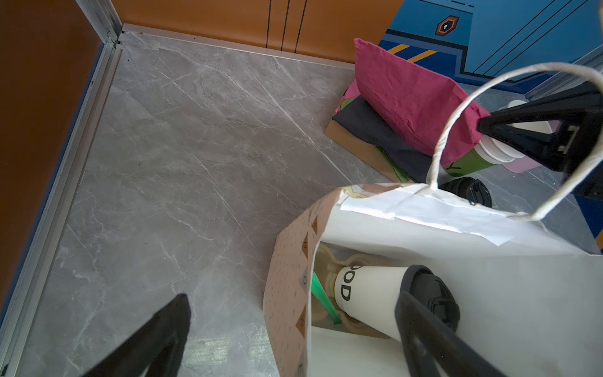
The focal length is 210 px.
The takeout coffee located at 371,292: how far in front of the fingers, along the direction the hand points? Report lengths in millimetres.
The takeout coffee located at 371,292 is 113 millimetres ahead.
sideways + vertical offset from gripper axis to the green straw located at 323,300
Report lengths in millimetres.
The sideways and vertical offset from the gripper's axis to the green straw located at 323,300 is 44 millimetres to the right and 182 millimetres down.
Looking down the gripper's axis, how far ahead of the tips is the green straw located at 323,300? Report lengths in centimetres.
Looks like 13.6 centimetres.
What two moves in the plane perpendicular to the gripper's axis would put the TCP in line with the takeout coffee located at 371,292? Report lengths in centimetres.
The in-plane displacement from the gripper axis to the takeout coffee located at 371,292 amounts to 9.8 centimetres to the right and 13.9 centimetres down.
